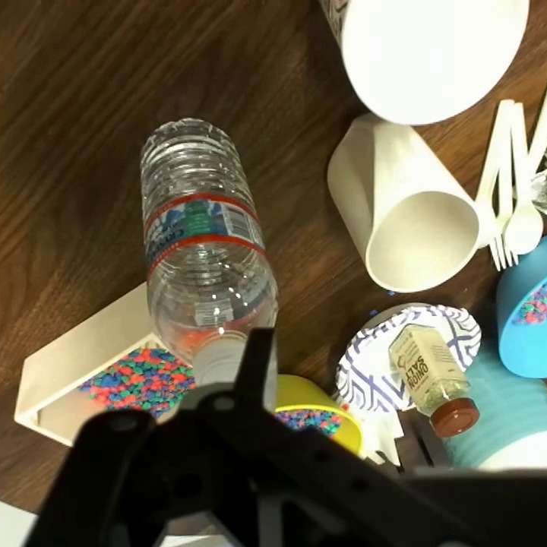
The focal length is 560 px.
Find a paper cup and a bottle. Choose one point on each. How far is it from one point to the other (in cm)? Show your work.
Paper cup: at (413, 213), depth: about 39.0 cm
Bottle: at (210, 276), depth: about 25.6 cm
Offset across the image: about 12.3 cm
Depth offset = 39.0 - 25.6 = 13.4 cm
Total distance = sqrt(offset across the image^2 + depth offset^2) = sqrt(12.3^2 + 13.4^2) = 18.2 cm
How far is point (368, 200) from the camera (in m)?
0.343
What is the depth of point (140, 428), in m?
0.106
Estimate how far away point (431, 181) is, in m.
0.334
